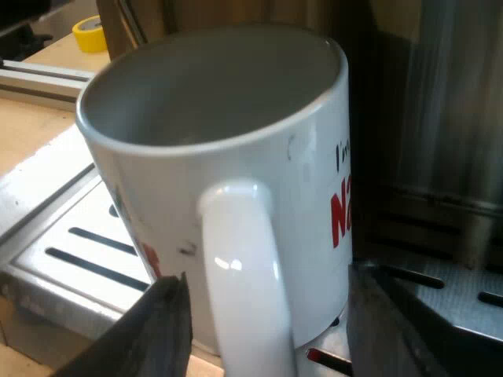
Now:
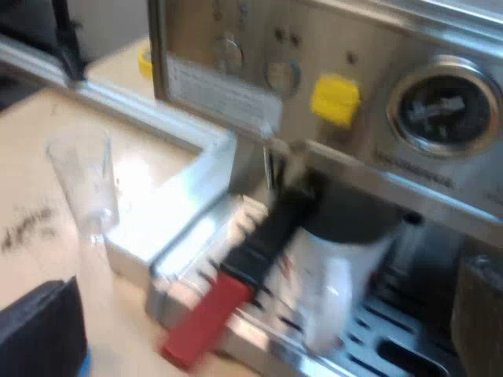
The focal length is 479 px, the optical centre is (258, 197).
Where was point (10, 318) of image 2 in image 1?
on the gripper
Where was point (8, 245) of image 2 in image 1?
out of view
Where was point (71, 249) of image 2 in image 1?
out of view
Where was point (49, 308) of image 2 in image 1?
on the gripper
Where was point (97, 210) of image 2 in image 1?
out of view
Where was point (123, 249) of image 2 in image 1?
out of view
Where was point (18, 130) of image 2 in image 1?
out of view
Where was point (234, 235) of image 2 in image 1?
hidden
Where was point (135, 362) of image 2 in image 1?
out of view
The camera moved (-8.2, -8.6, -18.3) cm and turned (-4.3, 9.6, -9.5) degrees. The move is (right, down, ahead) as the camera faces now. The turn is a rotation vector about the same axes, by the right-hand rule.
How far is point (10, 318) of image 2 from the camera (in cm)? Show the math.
Match in image 1: it moves with the camera, so can't triangulate
Depth by eye ≈ 9.0 cm
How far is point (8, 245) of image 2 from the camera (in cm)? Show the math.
Match in image 1: out of view, so can't triangulate
Depth by eye ≈ 48.3 cm
